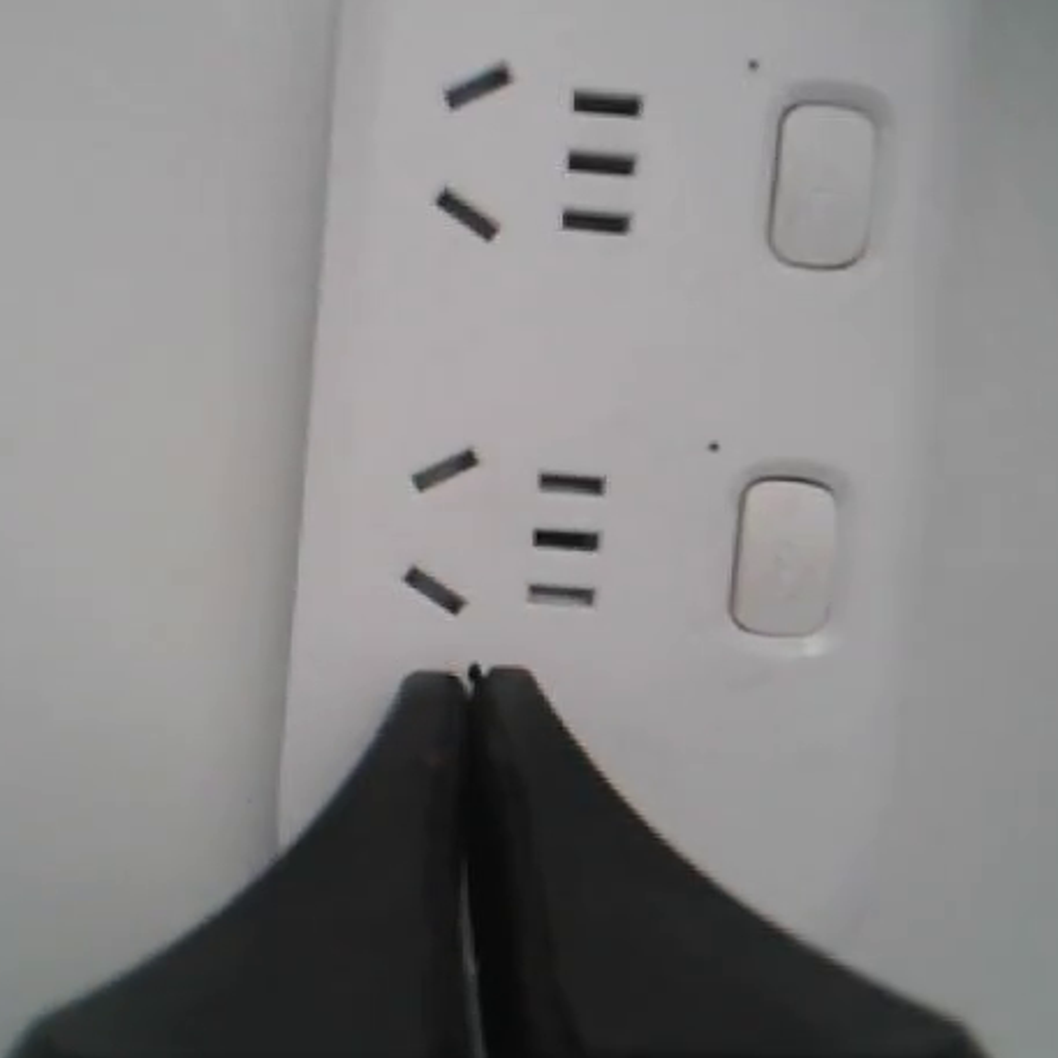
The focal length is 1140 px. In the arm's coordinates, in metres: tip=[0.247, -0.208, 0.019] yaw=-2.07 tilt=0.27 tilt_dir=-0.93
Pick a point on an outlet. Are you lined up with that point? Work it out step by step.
Outlet: pixel (635, 225)
Spot straight below the gripper: (440, 700)
Error right in the picture ≈ 0.020 m
Error up in the picture ≈ 0.061 m
Picture right, in the arm's axes = (cos(yaw), sin(yaw)) = (cos(-2.07), sin(-2.07)) = (-0.479, -0.878)
Picture up, in the arm's axes = (-sin(yaw), cos(yaw)) = (0.878, -0.479)
Move = error right × picture right + error up × picture up = 0.020 × (-0.479, -0.878) + 0.061 × (0.878, -0.479) = (0.044, -0.047) m
Target = tip + move = (0.247, -0.208) + (0.044, -0.047) = (0.291, -0.255) m
Length of the move = √(0.044² + (-0.047)²) = 0.064 m
Lined up (within 0.02 m)? 0.064 ≥ 0.02, so no
